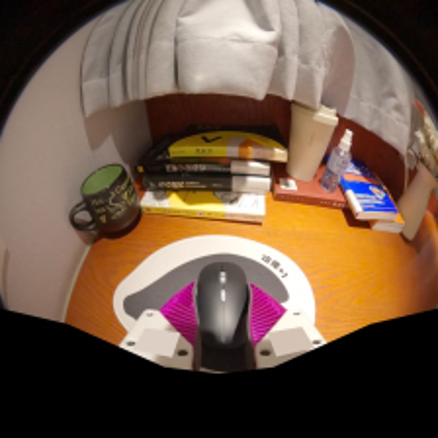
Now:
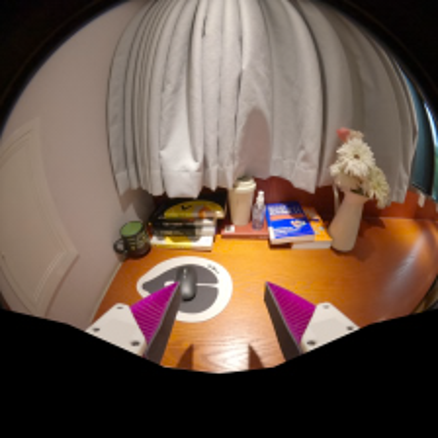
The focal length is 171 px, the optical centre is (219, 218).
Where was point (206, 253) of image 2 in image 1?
[254, 229]
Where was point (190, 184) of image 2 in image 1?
[252, 66]
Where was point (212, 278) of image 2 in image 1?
[276, 289]
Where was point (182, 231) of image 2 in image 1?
[205, 182]
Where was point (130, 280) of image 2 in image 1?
[102, 287]
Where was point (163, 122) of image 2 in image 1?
out of view
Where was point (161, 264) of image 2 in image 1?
[162, 253]
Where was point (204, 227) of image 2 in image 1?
[250, 176]
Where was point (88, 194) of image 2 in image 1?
[26, 122]
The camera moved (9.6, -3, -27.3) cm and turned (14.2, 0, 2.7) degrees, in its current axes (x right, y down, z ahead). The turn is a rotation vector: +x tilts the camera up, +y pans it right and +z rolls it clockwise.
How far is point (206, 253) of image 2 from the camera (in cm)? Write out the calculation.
Match in image 1: (254, 229)
Lens distortion: small
Without the rotation = (254, 229) rotated by (-14.2, 0, -2.7) degrees = (257, 271)
Parallax in x = 257 - 206 = 51 px
Pixels from centre = 257 - 219 = 38 px
Depth = (focal length · move right - pixels from centre · move ahead) / parallax = (171 · 9.6 - 38 · (-27.3)) / 51 = (1641.6 - (-1037.4)) / 51 = 2679 / 51 = 52.5 cm
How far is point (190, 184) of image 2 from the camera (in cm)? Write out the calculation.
Match in image 1: (252, 66)
Lens distortion: too large to triangulate
Estimated depth ≈ 41.4 cm
